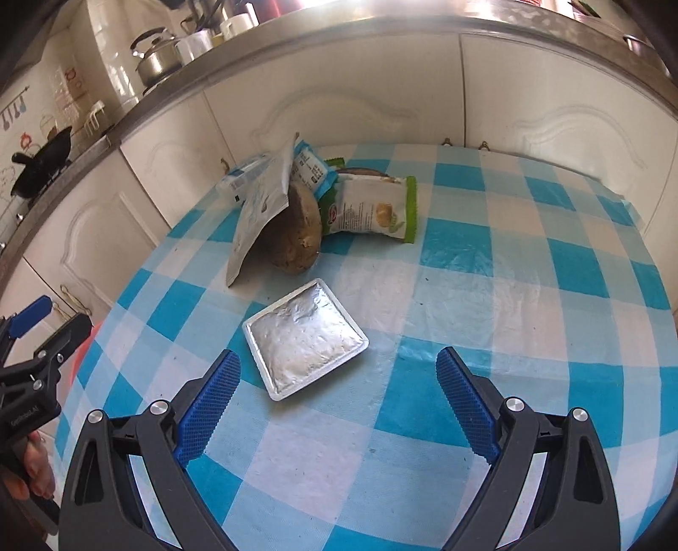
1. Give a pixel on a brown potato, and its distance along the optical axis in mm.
[297, 235], 171 millimeters
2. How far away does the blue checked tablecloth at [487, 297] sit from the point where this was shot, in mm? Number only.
152
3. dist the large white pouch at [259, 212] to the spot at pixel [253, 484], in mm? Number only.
179
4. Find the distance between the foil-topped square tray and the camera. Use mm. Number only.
151
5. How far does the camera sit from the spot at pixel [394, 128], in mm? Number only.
310
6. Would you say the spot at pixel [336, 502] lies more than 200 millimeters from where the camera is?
no
